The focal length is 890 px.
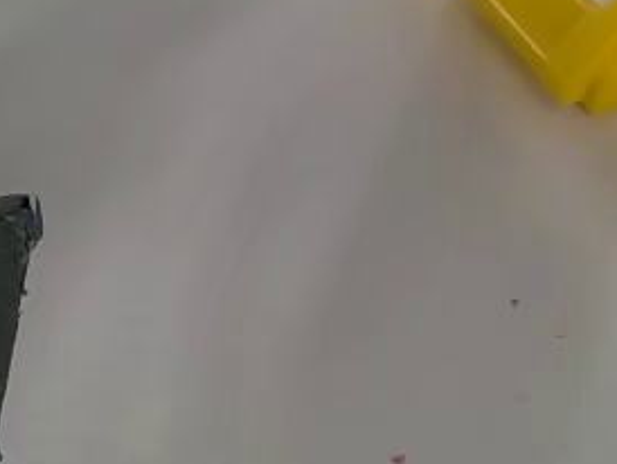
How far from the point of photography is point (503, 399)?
0.238m

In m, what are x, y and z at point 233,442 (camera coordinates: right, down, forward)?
(-0.019, 0.052, 0.232)

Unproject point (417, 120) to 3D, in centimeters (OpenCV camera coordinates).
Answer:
(3.8, -3.9, 30.7)

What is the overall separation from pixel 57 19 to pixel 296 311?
0.167 m

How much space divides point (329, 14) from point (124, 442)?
188 millimetres

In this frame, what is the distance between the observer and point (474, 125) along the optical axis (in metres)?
0.305

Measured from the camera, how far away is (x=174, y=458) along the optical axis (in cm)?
22.9

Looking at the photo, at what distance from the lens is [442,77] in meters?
0.321

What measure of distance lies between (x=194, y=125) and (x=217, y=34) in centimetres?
5.0

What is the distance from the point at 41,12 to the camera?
13.70 inches

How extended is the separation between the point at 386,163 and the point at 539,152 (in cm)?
5.1

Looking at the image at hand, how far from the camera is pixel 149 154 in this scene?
11.69 inches

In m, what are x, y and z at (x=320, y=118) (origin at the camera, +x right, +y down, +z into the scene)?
(0.004, -0.040, 0.308)

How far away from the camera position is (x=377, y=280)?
0.865 feet

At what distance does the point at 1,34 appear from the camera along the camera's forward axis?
33.8 cm

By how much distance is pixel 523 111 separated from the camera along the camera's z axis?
30.9cm

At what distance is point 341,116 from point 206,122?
0.047 m
